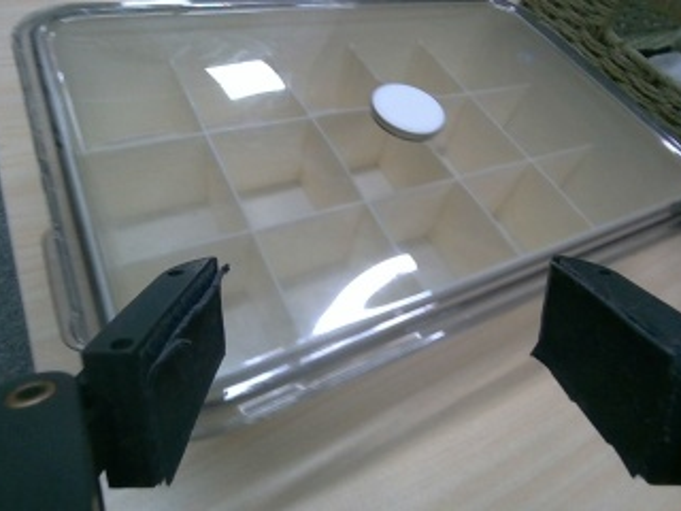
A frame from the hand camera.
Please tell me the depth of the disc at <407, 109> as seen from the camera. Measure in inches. Close to 8.4 in.
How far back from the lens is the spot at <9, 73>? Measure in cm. 29.1 cm or so.
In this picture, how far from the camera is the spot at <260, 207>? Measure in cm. About 26.6 cm.
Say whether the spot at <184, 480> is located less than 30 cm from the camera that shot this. Yes.
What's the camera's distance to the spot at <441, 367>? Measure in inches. About 9.2 in from the camera.
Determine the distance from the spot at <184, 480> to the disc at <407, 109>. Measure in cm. About 18.4 cm, straight-line.
